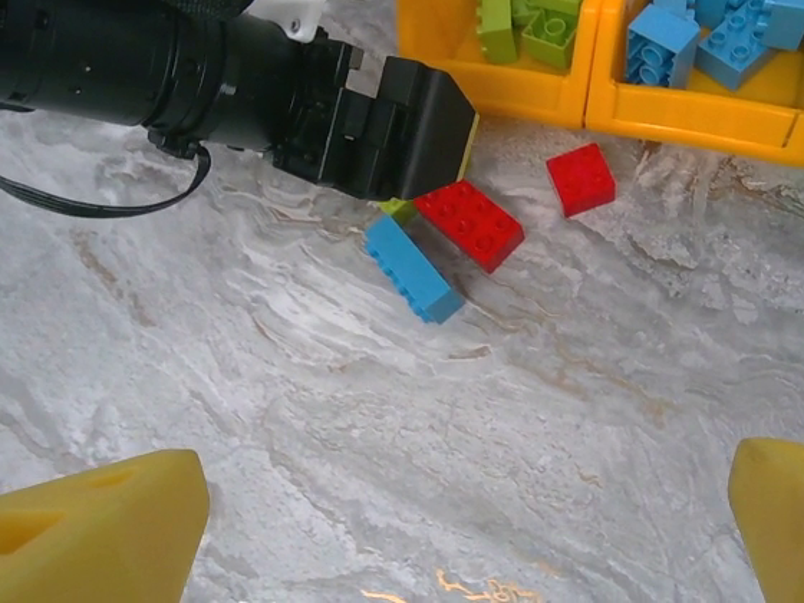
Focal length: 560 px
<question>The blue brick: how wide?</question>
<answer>25 mm</answer>
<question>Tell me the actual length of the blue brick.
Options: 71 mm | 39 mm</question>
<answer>71 mm</answer>
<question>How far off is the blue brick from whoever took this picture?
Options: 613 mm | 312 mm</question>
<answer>312 mm</answer>
